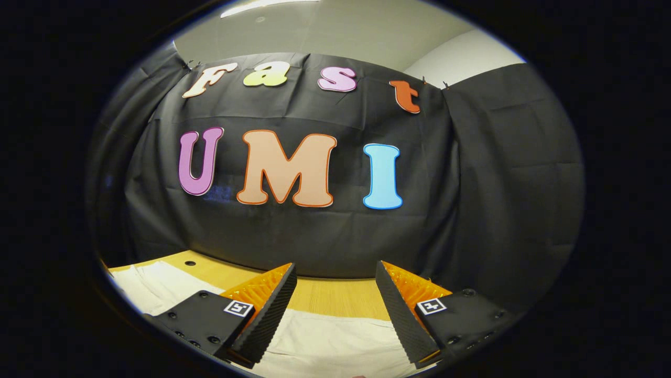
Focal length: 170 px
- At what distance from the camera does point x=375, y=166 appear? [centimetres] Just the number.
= 68.1
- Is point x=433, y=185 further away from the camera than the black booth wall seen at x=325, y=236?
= Yes
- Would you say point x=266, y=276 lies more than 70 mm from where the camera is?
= Yes
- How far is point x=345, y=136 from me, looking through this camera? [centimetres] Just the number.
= 65.7
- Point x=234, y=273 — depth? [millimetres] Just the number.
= 534
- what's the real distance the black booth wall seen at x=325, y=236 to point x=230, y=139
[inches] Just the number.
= 22.9
